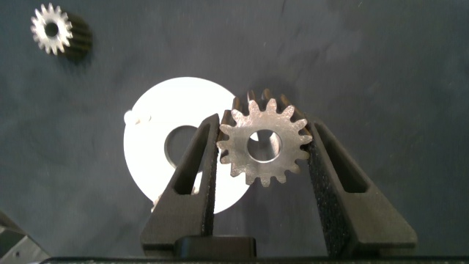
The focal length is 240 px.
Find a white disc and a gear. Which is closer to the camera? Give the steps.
White disc: pixel (185, 99), depth ≈ 22.9 cm
Gear: pixel (287, 135), depth ≈ 10.3 cm
Compare the depths: 10.3 < 22.9
Answer: gear
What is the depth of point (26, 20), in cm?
25.0
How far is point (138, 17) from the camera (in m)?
0.231
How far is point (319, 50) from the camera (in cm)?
21.1
